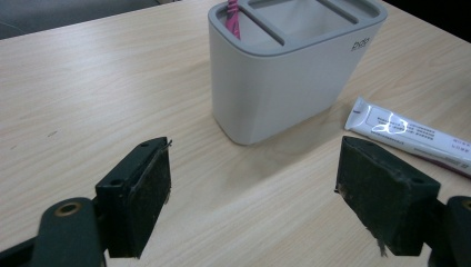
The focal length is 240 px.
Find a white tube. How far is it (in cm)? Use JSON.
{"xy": [371, 120], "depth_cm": 26.2}
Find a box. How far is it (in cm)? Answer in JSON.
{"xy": [281, 69], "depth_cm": 16.9}
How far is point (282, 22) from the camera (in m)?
0.241
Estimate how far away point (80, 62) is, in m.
0.306
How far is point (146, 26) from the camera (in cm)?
37.1
